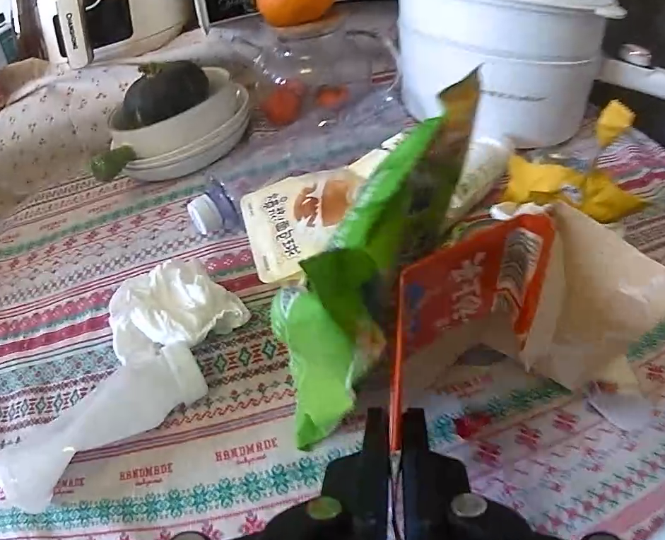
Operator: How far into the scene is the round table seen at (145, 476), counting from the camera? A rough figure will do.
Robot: 23 cm
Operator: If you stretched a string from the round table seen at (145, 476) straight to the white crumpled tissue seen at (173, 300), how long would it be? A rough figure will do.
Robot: 12 cm
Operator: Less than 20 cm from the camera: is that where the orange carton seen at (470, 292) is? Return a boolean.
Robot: true
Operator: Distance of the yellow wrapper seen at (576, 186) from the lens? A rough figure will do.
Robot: 28 cm
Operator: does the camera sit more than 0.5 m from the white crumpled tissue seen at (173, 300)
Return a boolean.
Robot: false
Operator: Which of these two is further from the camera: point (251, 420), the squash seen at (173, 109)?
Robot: the squash seen at (173, 109)
